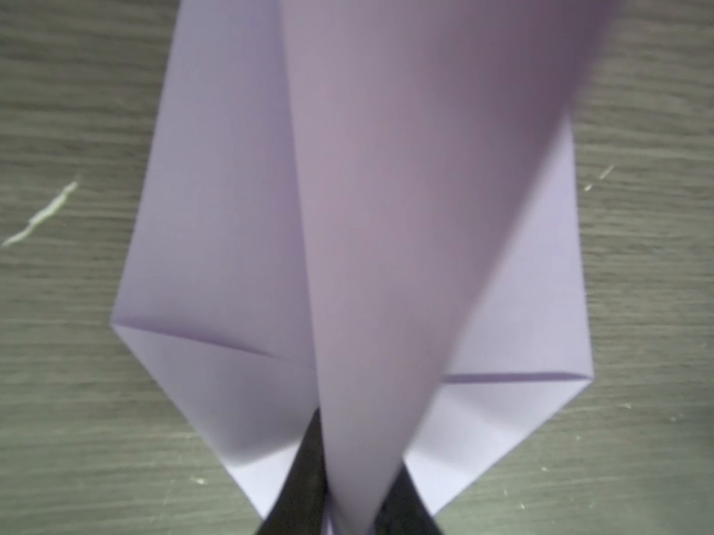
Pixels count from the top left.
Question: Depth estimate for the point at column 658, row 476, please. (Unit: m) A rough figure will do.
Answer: about 0.14 meters

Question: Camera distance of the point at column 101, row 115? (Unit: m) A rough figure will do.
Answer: about 0.06 meters

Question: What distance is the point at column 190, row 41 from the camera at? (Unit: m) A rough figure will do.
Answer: about 0.06 meters

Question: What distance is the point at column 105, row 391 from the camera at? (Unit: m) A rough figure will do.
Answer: about 0.08 meters

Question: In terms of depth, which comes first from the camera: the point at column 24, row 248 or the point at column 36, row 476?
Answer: the point at column 24, row 248

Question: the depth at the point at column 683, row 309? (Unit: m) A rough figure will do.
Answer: about 0.11 meters

